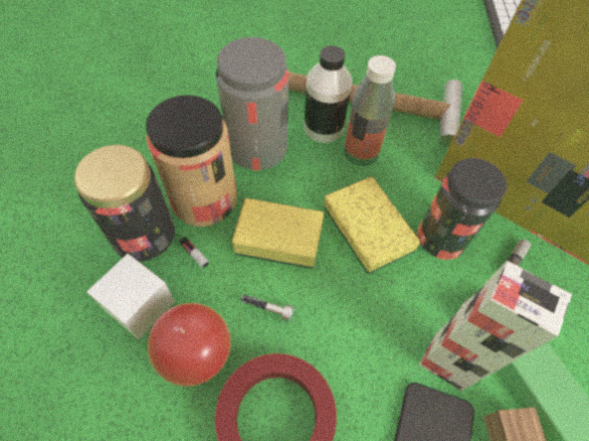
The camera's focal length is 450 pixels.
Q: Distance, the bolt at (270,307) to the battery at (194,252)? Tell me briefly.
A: Looks like 11 cm.
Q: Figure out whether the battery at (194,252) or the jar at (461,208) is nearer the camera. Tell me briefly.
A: The jar is closest.
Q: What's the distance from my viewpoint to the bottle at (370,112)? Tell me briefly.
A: Roughly 52 cm.
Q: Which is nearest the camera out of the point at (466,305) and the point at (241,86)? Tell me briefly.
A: It's the point at (466,305).
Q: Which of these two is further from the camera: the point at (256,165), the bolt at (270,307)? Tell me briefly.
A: It would be the point at (256,165).
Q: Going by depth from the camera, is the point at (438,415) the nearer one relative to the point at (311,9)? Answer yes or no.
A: Yes.
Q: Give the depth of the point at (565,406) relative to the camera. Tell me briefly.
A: 43 cm, roughly.
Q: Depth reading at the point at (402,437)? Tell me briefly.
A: Close to 43 cm.
